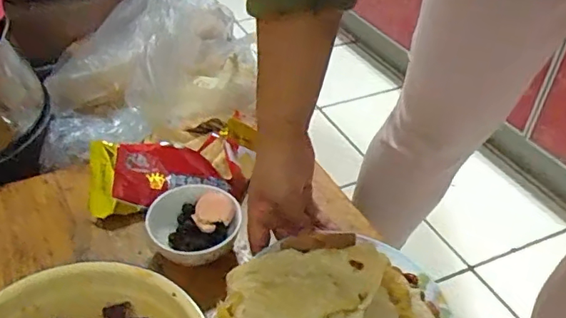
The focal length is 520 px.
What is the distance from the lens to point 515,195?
48.78 inches

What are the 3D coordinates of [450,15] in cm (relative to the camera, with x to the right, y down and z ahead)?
(19.5, -16.9, 63.2)

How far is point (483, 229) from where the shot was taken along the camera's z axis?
48.41 inches

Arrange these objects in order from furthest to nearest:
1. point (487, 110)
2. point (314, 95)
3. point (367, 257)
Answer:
point (487, 110) > point (314, 95) > point (367, 257)

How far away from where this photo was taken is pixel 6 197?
0.621 meters

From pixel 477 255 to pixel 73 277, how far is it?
0.986 m

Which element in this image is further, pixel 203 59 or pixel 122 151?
pixel 203 59

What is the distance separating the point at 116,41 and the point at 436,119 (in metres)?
0.499

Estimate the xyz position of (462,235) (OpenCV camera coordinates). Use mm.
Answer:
(409, 177, 1233)

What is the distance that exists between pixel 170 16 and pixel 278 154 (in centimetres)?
26.8

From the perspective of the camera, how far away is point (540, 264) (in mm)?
1218

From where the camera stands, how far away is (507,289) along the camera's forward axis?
1.222 meters

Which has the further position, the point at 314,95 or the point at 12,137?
the point at 12,137

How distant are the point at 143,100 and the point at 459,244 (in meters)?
0.840

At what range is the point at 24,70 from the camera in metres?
0.696

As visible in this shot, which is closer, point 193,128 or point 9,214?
point 9,214

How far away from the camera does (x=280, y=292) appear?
0.415 meters

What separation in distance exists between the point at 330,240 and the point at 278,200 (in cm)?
6.4

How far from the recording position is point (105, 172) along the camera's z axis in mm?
577

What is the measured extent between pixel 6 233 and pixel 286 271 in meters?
0.346

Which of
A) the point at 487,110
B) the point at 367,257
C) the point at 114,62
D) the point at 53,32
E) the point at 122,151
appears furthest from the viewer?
the point at 53,32

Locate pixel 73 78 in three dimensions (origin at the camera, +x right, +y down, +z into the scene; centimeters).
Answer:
(-33.0, -12.8, 80.6)

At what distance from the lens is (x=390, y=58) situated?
5.002 feet
